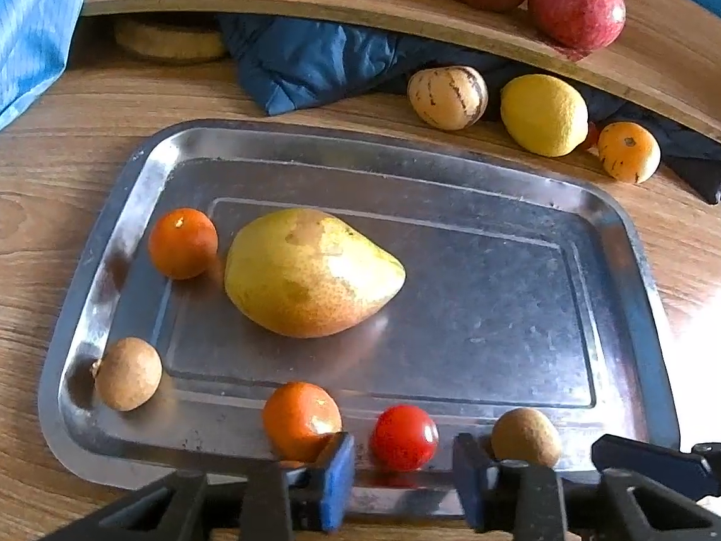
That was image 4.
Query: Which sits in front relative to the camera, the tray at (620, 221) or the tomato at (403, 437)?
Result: tomato
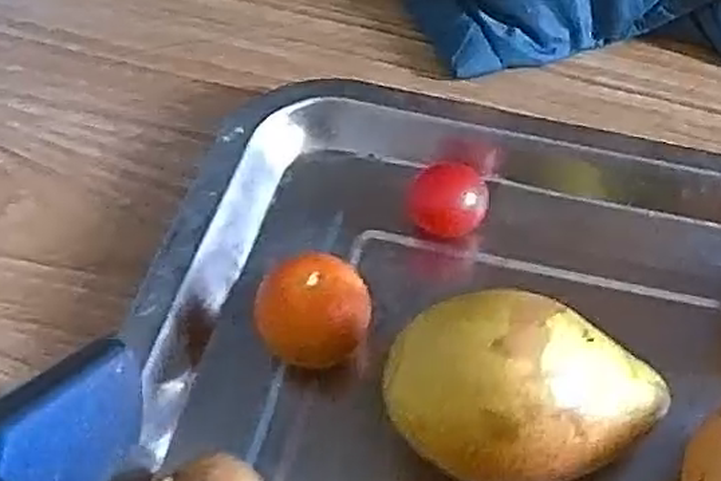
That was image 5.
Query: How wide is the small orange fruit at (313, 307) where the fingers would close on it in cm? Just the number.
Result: 3.3
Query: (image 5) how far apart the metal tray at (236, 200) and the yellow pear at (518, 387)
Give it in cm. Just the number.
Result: 12.2
